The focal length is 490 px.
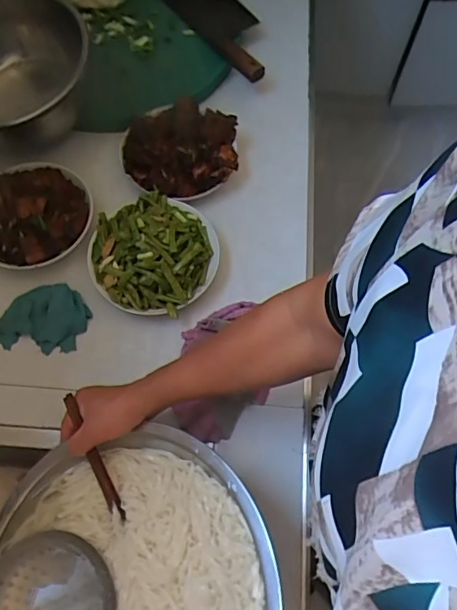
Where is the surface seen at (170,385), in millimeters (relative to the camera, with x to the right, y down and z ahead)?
(-59, 81, 490)

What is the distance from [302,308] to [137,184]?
0.400 metres

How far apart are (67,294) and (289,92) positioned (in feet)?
1.652

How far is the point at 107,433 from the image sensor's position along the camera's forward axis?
20.36 inches

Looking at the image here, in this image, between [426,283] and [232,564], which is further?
[232,564]

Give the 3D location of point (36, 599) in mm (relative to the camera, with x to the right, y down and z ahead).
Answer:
(-208, 319, 527)

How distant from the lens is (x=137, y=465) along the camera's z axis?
21.90 inches

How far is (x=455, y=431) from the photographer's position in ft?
0.648

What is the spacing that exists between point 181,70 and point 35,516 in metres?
0.679

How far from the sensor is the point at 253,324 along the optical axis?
17.50 inches

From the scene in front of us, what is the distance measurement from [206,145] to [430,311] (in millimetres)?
553

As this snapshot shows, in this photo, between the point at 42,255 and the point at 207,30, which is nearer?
the point at 42,255

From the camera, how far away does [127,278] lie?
63.6 cm

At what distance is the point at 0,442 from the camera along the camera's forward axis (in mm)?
602

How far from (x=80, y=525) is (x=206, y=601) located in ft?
0.521

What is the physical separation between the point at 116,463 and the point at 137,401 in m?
0.103

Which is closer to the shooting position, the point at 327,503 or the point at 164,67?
the point at 327,503

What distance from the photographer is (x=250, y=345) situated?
0.446 meters

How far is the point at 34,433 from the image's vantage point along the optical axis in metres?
0.605

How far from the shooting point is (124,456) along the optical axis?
1.842 feet

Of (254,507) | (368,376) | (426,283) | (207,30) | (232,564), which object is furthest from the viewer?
(207,30)

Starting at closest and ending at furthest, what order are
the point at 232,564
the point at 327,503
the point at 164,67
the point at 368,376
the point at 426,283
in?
the point at 426,283 → the point at 368,376 → the point at 327,503 → the point at 232,564 → the point at 164,67

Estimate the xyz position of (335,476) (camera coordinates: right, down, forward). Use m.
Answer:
(0.064, 0.103, 0.292)
